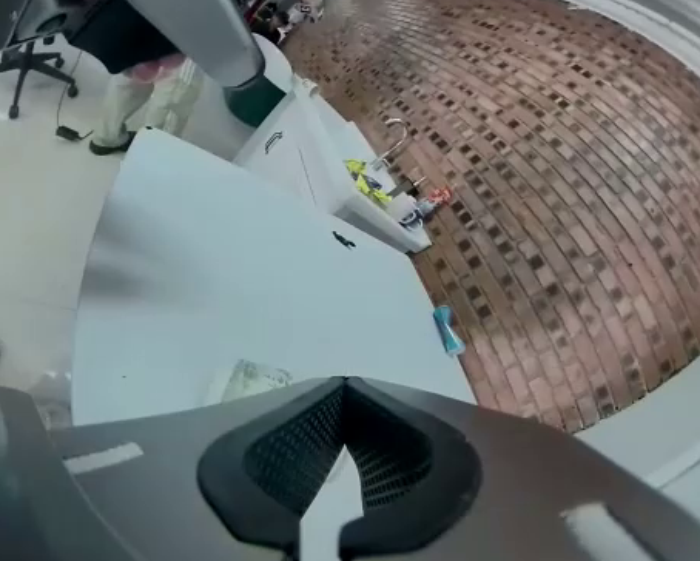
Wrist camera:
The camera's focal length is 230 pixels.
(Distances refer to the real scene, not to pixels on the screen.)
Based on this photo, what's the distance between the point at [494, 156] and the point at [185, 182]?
~104.0 centimeters
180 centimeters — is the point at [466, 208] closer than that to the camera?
Yes.
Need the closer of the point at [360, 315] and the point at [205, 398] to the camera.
The point at [205, 398].
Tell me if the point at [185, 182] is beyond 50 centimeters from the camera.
No.
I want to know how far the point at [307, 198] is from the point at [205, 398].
Approximately 65.1 centimeters.
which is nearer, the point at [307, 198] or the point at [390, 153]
The point at [307, 198], I think.
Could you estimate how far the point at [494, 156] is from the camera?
Approximately 78.7 centimeters.
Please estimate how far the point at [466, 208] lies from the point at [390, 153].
About 48.3 centimeters apart.
